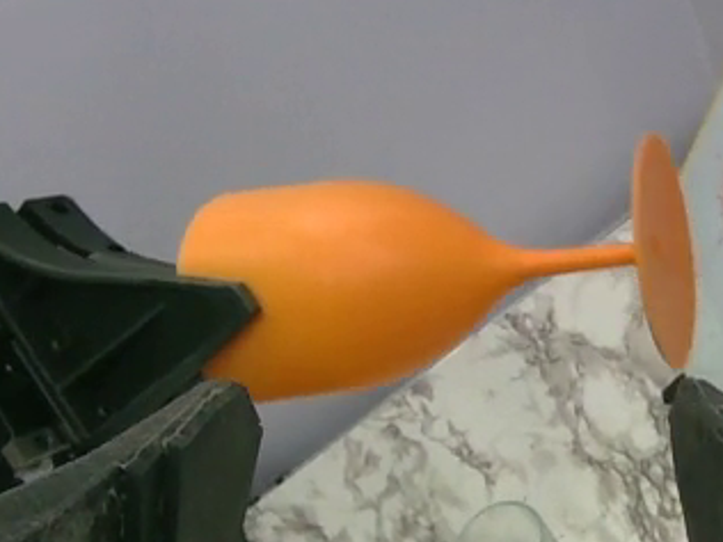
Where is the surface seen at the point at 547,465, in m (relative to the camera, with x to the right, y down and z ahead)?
(0.165, 0.172, 0.776)

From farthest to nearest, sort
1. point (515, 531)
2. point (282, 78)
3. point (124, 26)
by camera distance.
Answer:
point (282, 78) > point (124, 26) > point (515, 531)

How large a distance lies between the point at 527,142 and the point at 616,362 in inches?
10.33

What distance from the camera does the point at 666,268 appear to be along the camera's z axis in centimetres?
26.1

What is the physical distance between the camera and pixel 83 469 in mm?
108

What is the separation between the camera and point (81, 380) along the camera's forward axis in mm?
335

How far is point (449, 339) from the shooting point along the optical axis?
31.2 centimetres

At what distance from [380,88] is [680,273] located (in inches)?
24.76

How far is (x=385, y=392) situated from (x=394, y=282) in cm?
69.0

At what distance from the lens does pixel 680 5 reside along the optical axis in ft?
3.097

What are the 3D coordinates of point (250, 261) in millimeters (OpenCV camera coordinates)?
(-37, -3, 314)

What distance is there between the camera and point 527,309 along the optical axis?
0.942m

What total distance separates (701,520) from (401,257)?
187 millimetres

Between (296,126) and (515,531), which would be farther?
(296,126)

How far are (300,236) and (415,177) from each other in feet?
2.015

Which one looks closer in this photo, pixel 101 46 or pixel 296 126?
pixel 101 46

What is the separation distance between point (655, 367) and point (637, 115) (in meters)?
0.328

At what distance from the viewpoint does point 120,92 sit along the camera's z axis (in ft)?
2.581

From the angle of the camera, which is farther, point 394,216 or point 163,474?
point 394,216

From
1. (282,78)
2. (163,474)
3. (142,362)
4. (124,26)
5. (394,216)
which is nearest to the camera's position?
(163,474)

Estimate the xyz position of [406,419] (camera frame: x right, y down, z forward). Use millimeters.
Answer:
(47, 152, 917)

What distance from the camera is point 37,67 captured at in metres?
0.758

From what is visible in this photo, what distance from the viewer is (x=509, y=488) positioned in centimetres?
78.2
